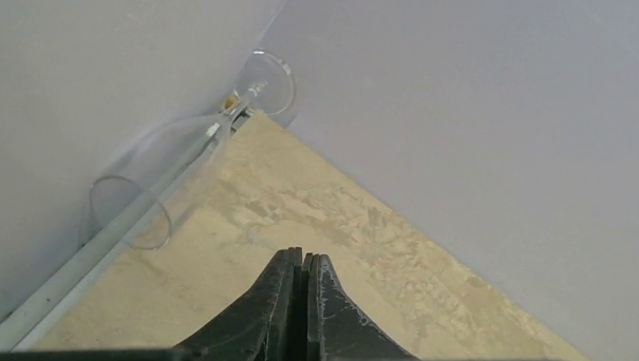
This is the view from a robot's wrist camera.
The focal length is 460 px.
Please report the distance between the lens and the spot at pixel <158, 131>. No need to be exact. 312 millimetres or so.
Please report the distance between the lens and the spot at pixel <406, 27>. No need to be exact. 366 millimetres or so.
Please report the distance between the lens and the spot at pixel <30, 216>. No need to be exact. 215 millimetres or so.
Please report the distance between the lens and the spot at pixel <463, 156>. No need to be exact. 410 millimetres or so.
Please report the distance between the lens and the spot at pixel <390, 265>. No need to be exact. 404 millimetres or so.
